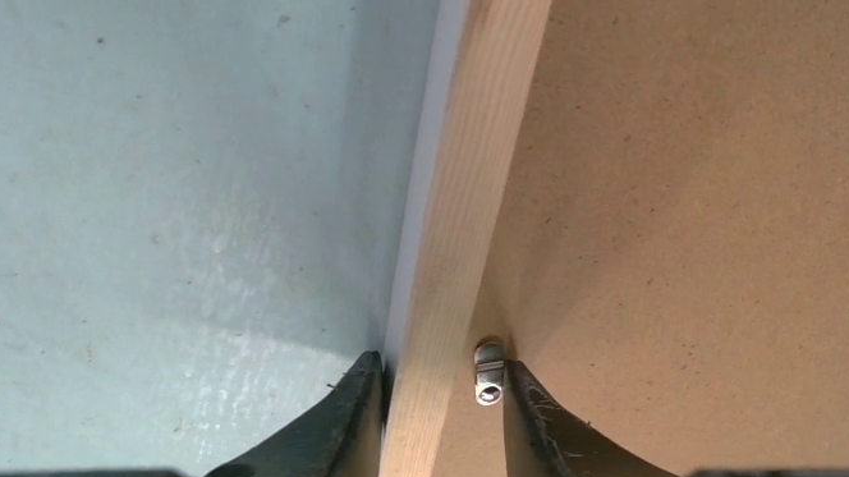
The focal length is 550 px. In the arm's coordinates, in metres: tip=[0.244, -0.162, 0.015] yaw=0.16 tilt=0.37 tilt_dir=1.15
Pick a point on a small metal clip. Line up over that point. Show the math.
Small metal clip: at (490, 351)
Going straight down, the gripper lands at: (452, 374)
Offset right in the picture ≈ 0.012 m
Offset up in the picture ≈ 0.002 m
Picture right, in the arm's axes = (cos(yaw), sin(yaw)) = (cos(0.16), sin(0.16)) = (0.987, 0.159)
Picture up, in the arm's axes = (-sin(yaw), cos(yaw)) = (-0.159, 0.987)
Move = offset right × picture right + offset up × picture up = 0.012 × (0.987, 0.159) + 0.002 × (-0.159, 0.987) = (0.012, 0.004) m
Target = tip + move = (0.244, -0.162) + (0.012, 0.004) = (0.256, -0.158) m
Distance to move = √(0.012² + 0.004²) = 0.013 m
Lined up before moving (within 0.02 m)? 0.013 < 0.02, so yes
